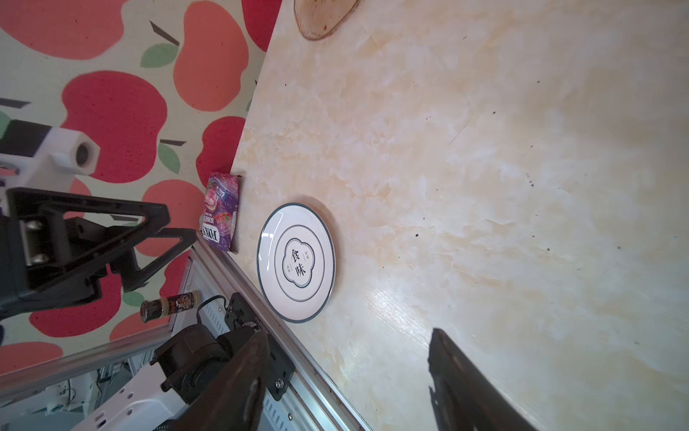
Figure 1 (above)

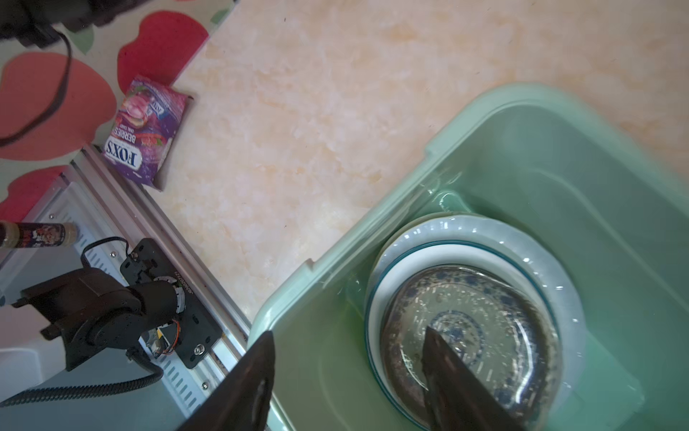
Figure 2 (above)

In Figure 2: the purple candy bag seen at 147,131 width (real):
10.0 centimetres
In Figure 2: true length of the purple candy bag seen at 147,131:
15.3 centimetres
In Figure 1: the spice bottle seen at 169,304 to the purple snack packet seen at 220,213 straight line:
23.1 centimetres
